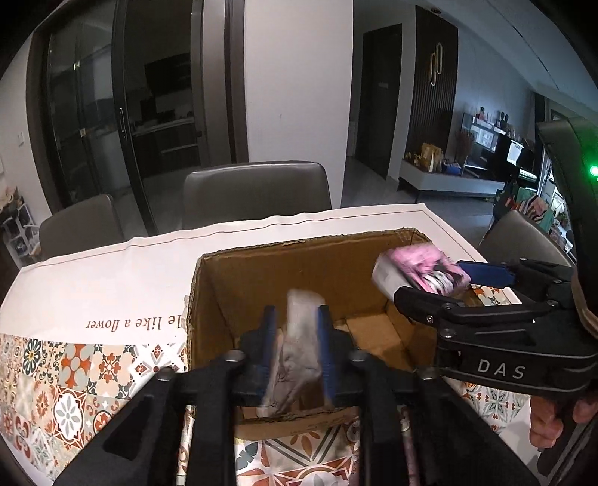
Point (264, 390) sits 2.9 inches from the camera.
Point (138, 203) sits 49.1 inches from the camera.
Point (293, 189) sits 21.3 inches from the camera.
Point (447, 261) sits 5.9 inches from the camera.
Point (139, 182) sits 45.8 inches from the camera.
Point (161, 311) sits 12.6 inches from the camera.
